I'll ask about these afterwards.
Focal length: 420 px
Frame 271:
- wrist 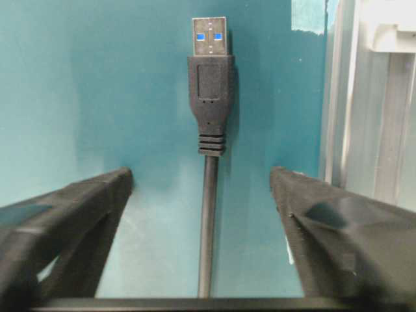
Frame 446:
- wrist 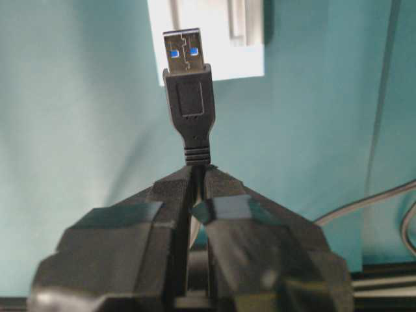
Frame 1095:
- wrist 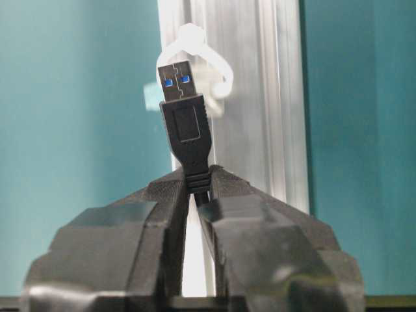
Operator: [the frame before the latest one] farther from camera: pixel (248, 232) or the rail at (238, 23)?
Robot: The rail at (238, 23)
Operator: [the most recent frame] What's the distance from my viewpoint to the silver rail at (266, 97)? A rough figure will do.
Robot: 185 mm
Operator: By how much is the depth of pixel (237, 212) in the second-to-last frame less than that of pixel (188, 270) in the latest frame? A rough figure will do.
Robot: 104 mm
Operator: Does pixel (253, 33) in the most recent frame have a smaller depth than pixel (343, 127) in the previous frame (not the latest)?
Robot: Yes
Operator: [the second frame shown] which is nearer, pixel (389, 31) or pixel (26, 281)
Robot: Pixel (389, 31)
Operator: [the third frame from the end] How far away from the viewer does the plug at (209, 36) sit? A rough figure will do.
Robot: 142 mm
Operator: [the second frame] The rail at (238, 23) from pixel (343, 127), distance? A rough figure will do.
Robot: 111 mm
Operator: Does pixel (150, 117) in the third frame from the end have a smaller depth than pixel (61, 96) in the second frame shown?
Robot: Yes
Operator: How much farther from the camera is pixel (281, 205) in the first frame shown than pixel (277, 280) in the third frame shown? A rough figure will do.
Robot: 67 mm
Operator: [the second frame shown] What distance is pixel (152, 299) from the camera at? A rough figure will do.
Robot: 81 mm
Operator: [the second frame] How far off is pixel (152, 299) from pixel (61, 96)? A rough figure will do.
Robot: 215 mm
